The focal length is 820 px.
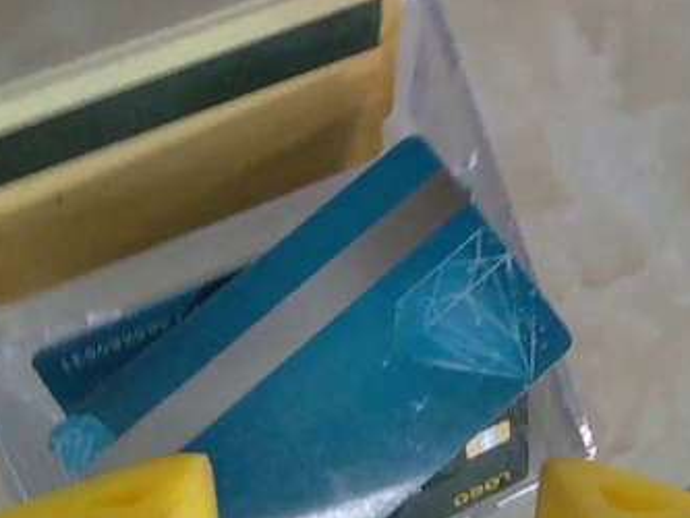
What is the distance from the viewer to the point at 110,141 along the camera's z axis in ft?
0.452

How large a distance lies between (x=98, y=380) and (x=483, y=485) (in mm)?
95

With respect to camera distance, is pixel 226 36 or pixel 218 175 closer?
pixel 226 36

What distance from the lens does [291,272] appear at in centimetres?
14.9

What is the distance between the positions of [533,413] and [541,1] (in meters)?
0.111

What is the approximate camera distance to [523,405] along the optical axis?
179mm

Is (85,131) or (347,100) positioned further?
(347,100)

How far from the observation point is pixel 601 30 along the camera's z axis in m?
0.220

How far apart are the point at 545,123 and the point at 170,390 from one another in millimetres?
125

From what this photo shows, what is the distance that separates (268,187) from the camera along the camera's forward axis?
0.181 m

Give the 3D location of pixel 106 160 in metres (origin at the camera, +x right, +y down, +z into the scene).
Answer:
(-0.041, -0.017, 0.141)

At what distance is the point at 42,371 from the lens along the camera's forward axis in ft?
0.474

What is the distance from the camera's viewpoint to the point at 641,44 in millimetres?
222

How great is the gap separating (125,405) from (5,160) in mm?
46

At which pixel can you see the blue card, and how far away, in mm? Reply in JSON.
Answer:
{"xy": [342, 359], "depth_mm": 152}

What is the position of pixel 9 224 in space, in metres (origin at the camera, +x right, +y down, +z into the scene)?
(-0.059, -0.006, 0.145)

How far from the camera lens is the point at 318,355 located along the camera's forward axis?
151mm

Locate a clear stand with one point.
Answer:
(473, 141)

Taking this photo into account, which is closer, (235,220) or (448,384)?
(448,384)
